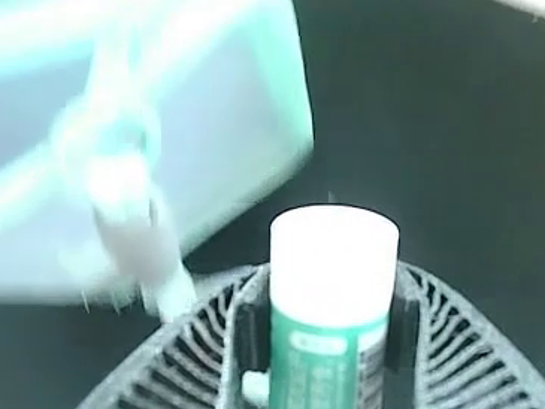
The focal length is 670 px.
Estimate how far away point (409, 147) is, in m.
0.408
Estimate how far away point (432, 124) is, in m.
0.418
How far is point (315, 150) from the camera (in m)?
0.413
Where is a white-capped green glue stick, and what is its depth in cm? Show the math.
Location: (333, 253)
Endpoints: (270, 370), (382, 372)
Span in pixels = sqrt((382 - 270)**2 + (372 - 370)**2) = 112 px
True span ~ 2.1 cm
Depth = focal length * true span / span in pixels = 670 * 2.1 / 112 = 12.6 cm
